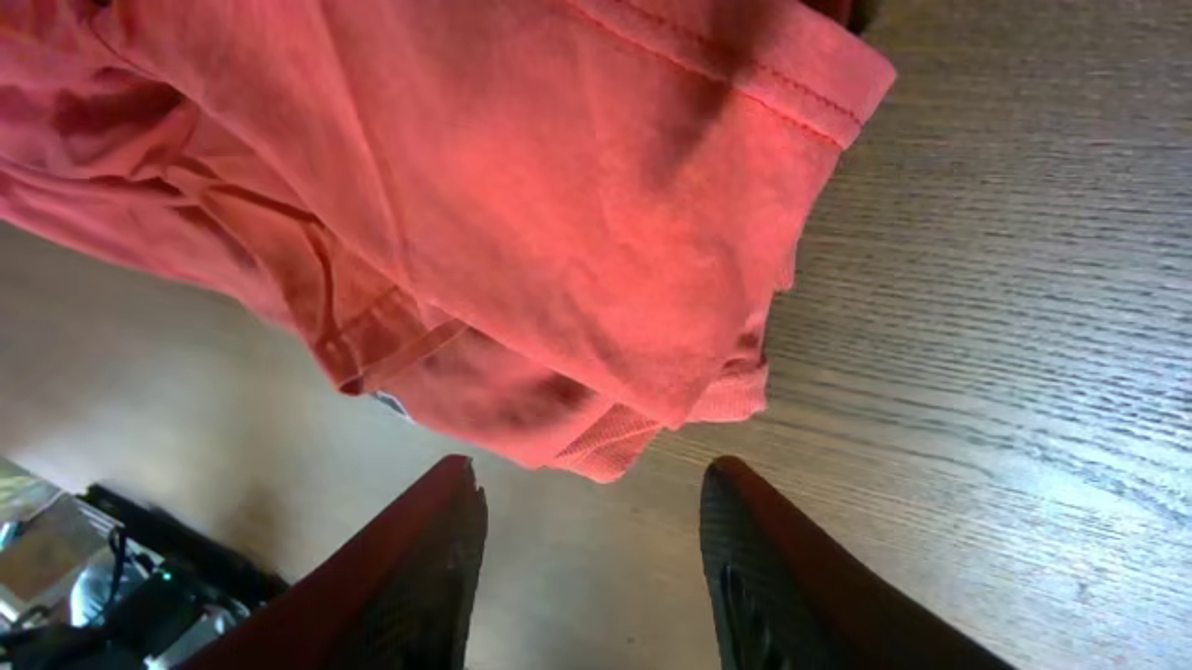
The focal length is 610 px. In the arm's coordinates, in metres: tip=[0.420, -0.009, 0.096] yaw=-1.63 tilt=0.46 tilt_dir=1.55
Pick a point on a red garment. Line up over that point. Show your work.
Red garment: at (487, 185)
Where the gripper would land: (714, 365)
Offset right in the picture ~ -0.053 m
Offset up in the picture ~ 0.043 m
Picture right, in the arm's axes = (cos(yaw), sin(yaw)) = (cos(-1.63), sin(-1.63)) = (-0.059, -0.998)
Picture up, in the arm's axes = (-sin(yaw), cos(yaw)) = (0.998, -0.059)
Move = offset right * picture right + offset up * picture up = -0.053 * (-0.059, -0.998) + 0.043 * (0.998, -0.059) = (0.046, 0.050) m
New position = tip + move = (0.420, -0.009) + (0.046, 0.050) = (0.466, 0.041) m
Distance to move = sqrt(0.046**2 + 0.050**2) = 0.068 m
Lined up before moving (within 0.02 m)? 0.068 >= 0.02, so no
